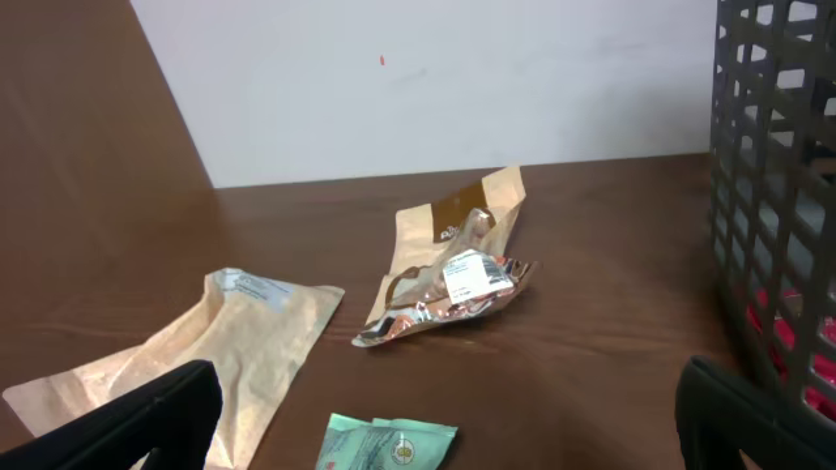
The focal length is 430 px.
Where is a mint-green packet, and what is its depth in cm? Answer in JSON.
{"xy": [384, 444], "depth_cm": 23.3}
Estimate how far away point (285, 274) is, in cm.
47.3
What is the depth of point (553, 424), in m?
0.267
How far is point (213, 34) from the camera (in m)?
0.606
